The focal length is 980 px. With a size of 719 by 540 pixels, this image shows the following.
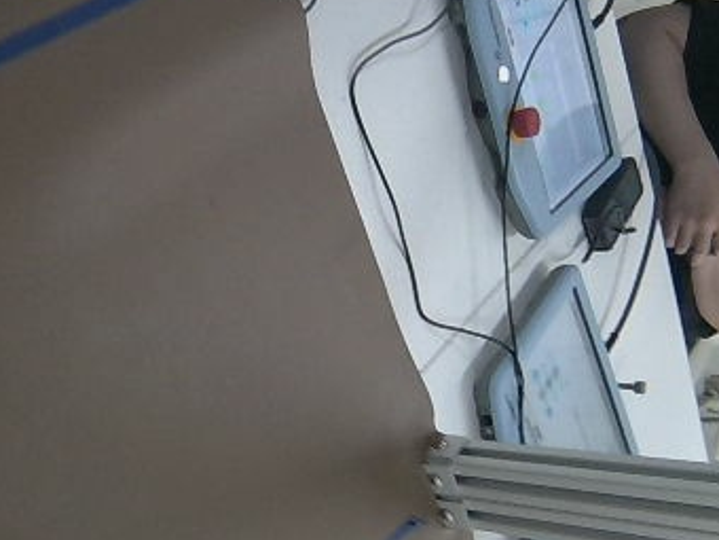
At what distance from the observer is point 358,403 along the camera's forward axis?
2.104 feet

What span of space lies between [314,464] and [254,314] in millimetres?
107

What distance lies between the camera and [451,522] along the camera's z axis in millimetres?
704

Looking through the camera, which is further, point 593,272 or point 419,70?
point 593,272

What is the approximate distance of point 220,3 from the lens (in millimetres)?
553

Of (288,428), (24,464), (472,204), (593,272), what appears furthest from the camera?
(593,272)

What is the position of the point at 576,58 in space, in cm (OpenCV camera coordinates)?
(22.4, -21.9, 107.5)

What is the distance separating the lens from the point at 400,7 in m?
0.88

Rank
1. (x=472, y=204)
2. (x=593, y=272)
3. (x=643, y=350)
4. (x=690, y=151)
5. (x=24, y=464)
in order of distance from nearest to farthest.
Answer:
(x=24, y=464)
(x=472, y=204)
(x=593, y=272)
(x=643, y=350)
(x=690, y=151)

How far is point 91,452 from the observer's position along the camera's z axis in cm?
46.9

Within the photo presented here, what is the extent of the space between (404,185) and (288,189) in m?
0.29

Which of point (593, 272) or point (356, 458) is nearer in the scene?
point (356, 458)

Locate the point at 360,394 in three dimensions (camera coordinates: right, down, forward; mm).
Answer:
(1, 82, 644)

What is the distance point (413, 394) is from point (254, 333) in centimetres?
16.5

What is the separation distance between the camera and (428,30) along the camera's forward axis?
0.91m

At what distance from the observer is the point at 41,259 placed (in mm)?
451

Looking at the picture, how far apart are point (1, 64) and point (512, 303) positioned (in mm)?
665

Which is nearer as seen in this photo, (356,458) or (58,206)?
(58,206)

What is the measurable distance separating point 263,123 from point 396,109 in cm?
30.7

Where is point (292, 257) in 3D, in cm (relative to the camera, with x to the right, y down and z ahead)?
(-4.0, -0.8, 59.4)

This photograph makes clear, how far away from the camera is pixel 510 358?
95.3 centimetres

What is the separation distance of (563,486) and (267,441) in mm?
196

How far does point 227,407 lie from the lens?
0.55m
